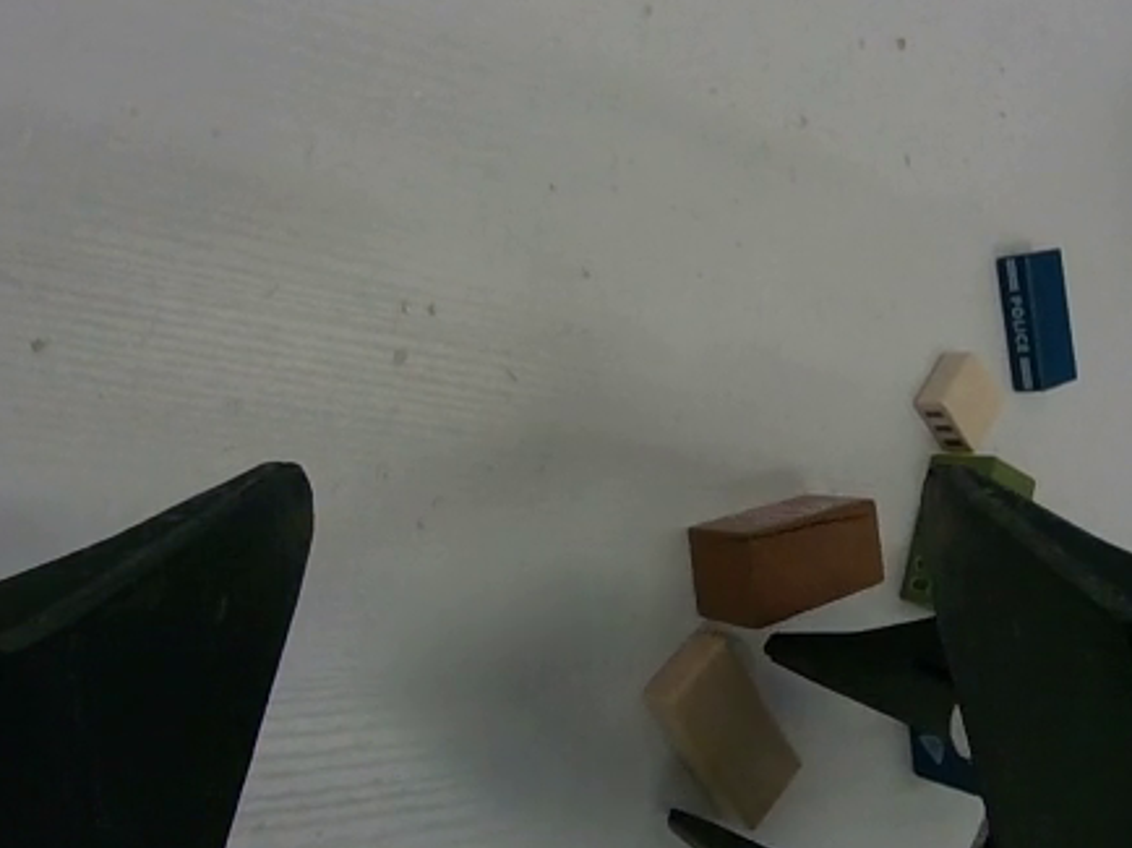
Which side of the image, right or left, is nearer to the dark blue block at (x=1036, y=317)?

right

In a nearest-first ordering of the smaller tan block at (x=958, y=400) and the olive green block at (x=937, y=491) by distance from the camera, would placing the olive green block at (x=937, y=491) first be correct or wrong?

correct

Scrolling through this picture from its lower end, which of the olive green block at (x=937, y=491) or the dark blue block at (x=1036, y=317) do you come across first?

the olive green block

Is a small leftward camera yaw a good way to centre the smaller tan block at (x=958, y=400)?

no

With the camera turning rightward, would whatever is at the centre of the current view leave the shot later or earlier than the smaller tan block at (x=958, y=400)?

earlier

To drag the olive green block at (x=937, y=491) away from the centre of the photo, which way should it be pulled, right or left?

right

